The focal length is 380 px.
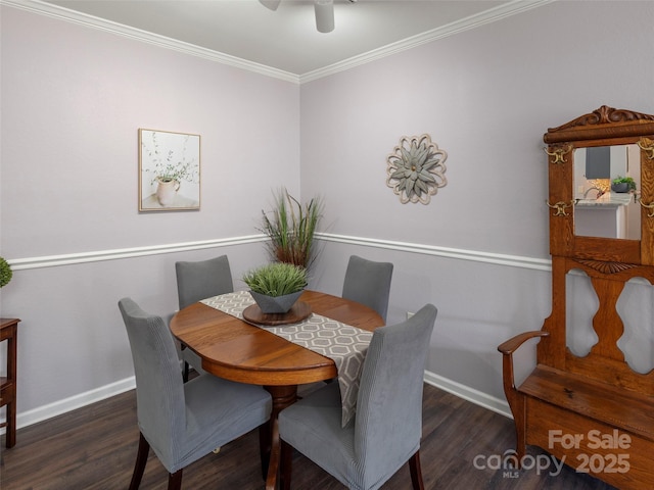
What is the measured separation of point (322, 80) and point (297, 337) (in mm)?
2642

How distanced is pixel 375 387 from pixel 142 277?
2150 millimetres

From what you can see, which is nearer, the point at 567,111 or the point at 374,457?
the point at 374,457

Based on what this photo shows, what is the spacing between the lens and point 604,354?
1996 mm

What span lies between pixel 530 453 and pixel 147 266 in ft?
9.10

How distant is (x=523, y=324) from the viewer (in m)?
2.35

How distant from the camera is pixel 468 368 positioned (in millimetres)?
2660

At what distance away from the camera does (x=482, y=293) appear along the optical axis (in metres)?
2.55

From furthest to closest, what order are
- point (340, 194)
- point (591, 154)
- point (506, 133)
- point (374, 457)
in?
point (340, 194) → point (506, 133) → point (591, 154) → point (374, 457)

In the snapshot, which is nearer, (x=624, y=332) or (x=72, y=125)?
(x=624, y=332)

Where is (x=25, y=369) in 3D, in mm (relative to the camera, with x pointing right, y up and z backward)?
(-1888, -776, -2369)

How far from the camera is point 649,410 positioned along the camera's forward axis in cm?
173

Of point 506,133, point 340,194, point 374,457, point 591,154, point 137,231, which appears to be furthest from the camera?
point 340,194

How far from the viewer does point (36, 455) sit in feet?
6.84

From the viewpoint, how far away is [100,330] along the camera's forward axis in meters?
2.66

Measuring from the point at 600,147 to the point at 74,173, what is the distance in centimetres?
310

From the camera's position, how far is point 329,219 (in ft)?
11.9

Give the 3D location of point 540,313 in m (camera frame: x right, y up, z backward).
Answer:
(1.28, -0.41, -2.28)

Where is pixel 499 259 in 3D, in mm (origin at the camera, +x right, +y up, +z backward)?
(1109, -95, -2441)

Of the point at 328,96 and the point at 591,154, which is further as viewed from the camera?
the point at 328,96

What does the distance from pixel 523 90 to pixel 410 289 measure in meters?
1.54

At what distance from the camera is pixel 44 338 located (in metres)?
2.43

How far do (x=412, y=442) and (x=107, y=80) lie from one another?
2.87 metres
